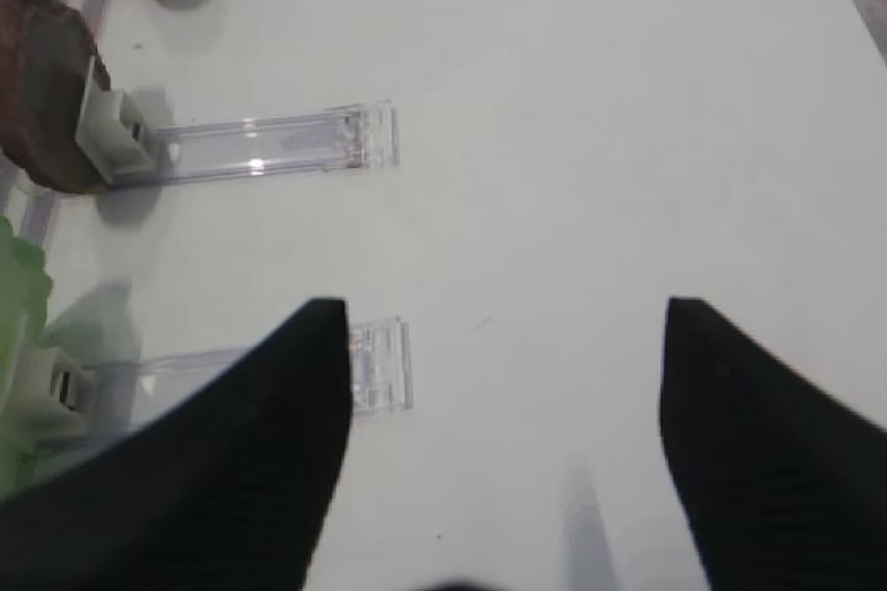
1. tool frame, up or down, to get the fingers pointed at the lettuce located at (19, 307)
down
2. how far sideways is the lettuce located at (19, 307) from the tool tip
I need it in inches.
left by 7.1
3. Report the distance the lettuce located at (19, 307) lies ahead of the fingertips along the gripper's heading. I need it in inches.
5.9
